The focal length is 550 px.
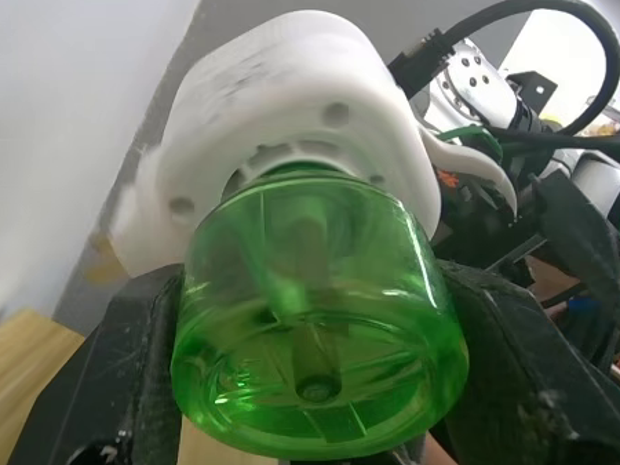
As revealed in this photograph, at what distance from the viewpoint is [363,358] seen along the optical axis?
78 mm

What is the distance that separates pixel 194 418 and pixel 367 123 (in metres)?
0.062

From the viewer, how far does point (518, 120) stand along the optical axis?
0.962 feet

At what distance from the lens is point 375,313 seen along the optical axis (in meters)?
0.073

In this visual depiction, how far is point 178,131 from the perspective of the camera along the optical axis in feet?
0.375

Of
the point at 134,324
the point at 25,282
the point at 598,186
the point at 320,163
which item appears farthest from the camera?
the point at 25,282

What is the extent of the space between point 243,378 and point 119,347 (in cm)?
2.0

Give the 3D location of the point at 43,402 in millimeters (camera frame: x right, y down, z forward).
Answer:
(-31, 19, 60)

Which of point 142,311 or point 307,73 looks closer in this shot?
point 142,311

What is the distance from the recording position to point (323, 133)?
0.351 ft

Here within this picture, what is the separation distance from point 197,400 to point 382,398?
2.8 centimetres

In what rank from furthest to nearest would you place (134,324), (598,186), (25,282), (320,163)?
(25,282) → (598,186) → (320,163) → (134,324)

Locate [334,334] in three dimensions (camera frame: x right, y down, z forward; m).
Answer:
(0.003, 0.014, 0.074)

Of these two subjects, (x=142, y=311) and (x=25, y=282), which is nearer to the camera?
(x=142, y=311)

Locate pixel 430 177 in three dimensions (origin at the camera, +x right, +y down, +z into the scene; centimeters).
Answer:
(2.5, -1.2, 11.9)

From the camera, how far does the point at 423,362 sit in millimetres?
78

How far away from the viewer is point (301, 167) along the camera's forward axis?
0.107 metres

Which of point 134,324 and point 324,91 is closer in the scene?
point 134,324

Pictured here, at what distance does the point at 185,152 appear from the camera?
11.1cm

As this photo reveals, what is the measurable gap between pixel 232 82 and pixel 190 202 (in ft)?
0.090

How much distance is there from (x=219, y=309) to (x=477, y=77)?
24.5cm

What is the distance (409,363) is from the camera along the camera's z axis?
79 millimetres

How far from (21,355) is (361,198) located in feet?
1.453
